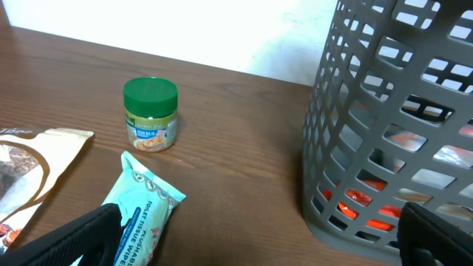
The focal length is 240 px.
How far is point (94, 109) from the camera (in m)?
0.381
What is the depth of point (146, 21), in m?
0.547
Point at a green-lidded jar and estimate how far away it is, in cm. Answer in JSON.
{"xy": [150, 92], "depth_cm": 29.6}
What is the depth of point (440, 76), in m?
0.371
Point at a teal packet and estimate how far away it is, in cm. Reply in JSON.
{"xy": [146, 198], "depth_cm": 22.5}
